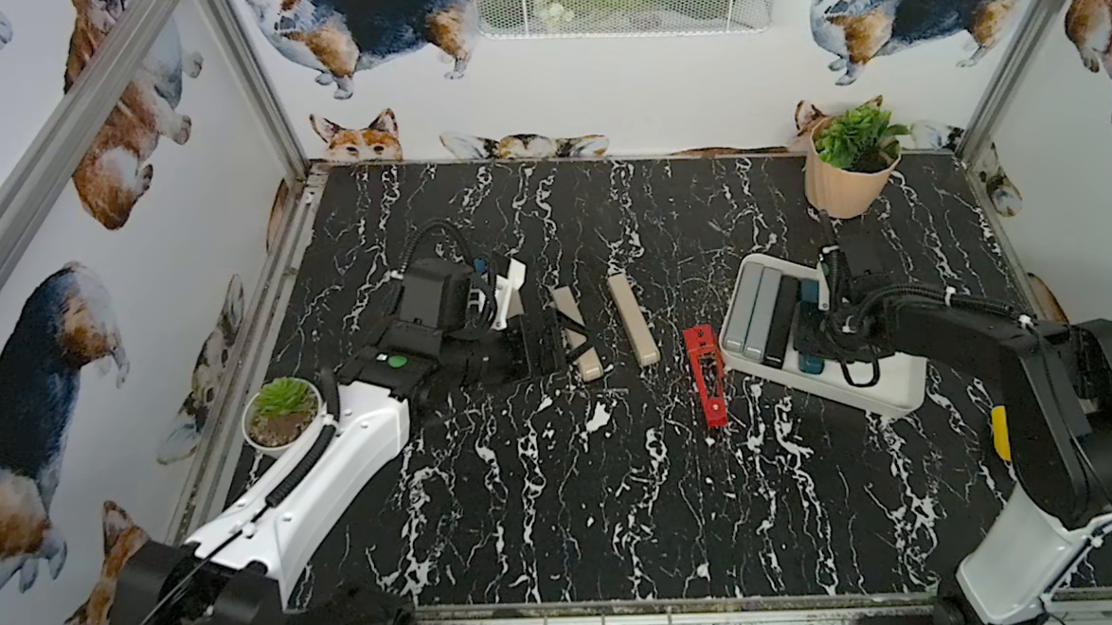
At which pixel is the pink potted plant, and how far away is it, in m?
(853, 152), 1.068 m
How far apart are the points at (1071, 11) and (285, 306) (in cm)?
123.4
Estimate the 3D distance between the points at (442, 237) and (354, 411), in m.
0.595
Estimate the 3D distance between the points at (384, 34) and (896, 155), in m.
0.808
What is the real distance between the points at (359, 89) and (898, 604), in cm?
104.6
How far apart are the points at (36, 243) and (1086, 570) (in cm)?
115.3
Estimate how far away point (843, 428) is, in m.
0.930
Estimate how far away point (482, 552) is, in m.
0.833
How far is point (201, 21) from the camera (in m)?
0.994
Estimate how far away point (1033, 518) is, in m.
0.548
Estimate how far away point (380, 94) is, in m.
1.158
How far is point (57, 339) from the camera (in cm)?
70.7
